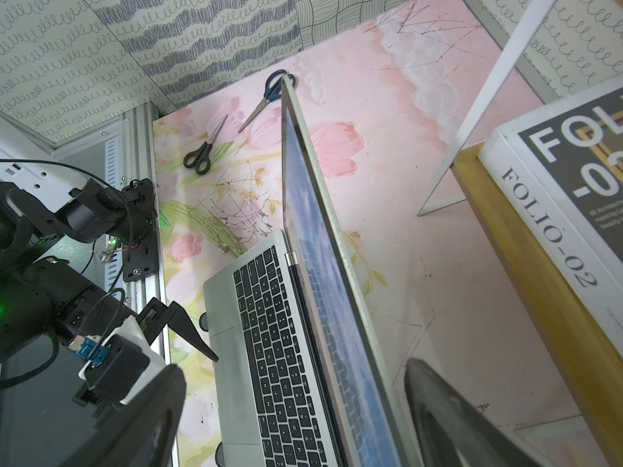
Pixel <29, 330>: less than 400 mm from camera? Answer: yes
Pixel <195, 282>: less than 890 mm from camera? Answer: yes
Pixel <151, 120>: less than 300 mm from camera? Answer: no
